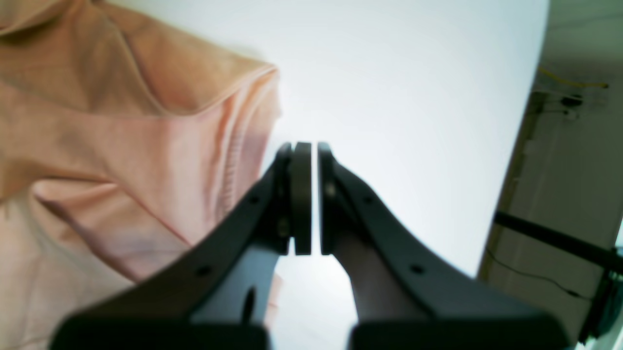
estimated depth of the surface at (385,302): 6.3 cm
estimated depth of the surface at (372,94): 21.3 cm
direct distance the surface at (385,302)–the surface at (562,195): 148.2 cm
